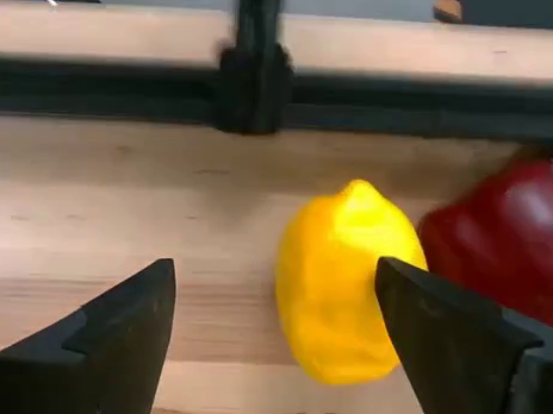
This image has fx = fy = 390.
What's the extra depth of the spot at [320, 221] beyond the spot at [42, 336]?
6.0 centimeters

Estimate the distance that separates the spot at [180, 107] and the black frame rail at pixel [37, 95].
5.2 centimeters

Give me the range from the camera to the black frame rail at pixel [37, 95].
13.2 centimeters

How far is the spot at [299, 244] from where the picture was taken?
12.2 centimeters

